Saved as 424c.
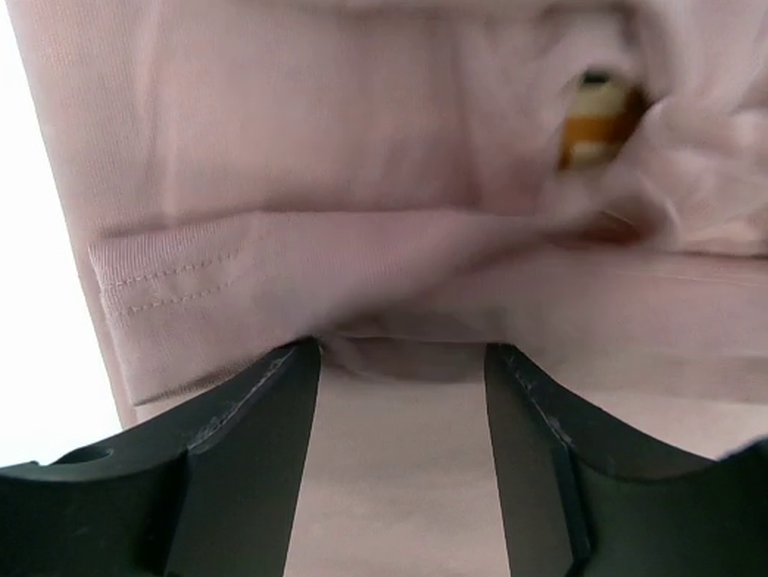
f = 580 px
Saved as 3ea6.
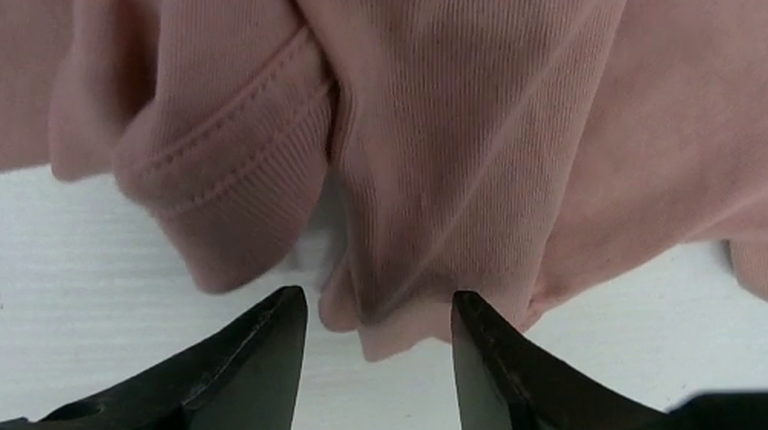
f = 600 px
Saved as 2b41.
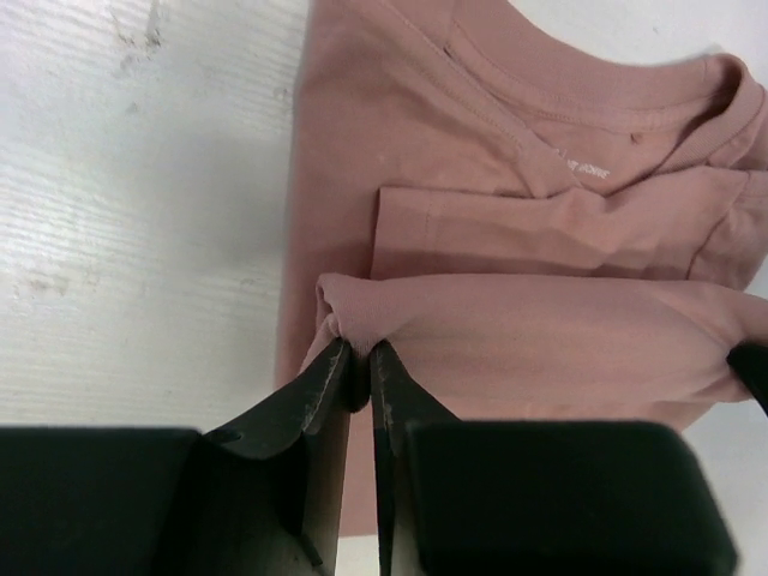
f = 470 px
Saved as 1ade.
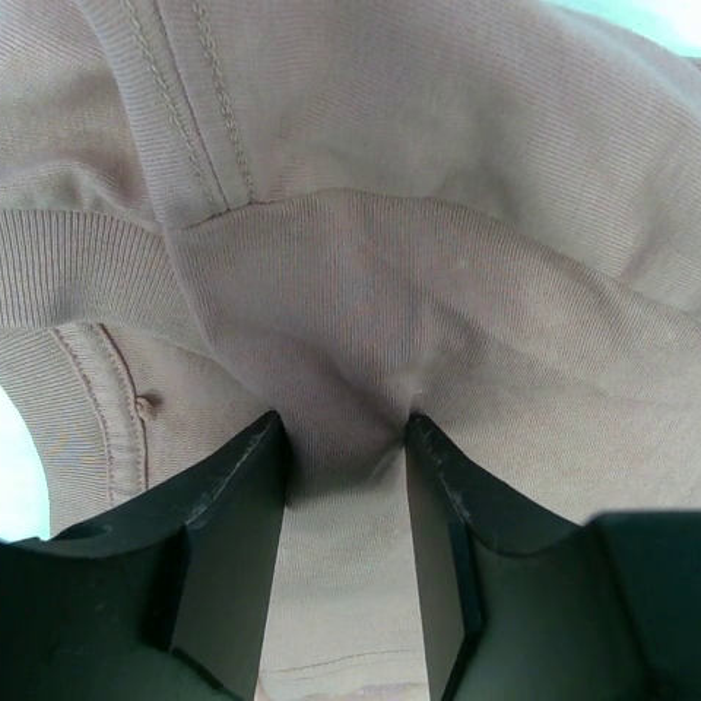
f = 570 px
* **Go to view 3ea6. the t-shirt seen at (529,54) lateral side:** right
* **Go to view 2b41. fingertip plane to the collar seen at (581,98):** 4.1 inches
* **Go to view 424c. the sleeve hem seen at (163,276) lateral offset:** left 2.2 inches
